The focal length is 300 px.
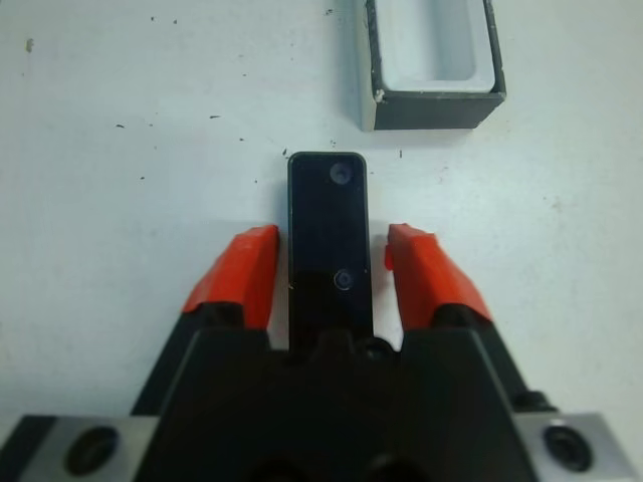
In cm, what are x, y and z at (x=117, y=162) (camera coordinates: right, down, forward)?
(-8.2, -3.7, 11.4)

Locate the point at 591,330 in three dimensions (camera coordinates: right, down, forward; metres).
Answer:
(0.100, 0.027, 0.114)

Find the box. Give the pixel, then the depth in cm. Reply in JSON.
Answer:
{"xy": [432, 62], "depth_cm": 12.0}

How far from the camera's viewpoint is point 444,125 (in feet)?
0.39

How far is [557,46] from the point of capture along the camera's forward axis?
0.13 m

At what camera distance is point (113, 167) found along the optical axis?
0.372 feet

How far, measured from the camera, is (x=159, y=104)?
0.12 meters

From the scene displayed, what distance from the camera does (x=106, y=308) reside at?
10.8 centimetres

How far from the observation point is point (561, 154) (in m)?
0.12

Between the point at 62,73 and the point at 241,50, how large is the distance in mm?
72

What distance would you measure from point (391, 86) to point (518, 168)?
63 millimetres

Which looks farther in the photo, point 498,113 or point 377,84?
point 498,113

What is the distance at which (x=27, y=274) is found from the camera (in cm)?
10.7

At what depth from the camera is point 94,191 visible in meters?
0.11

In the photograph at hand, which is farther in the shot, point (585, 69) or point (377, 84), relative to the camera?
point (585, 69)

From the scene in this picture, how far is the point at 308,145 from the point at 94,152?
0.08 metres

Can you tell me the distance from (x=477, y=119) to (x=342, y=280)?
3.22 inches
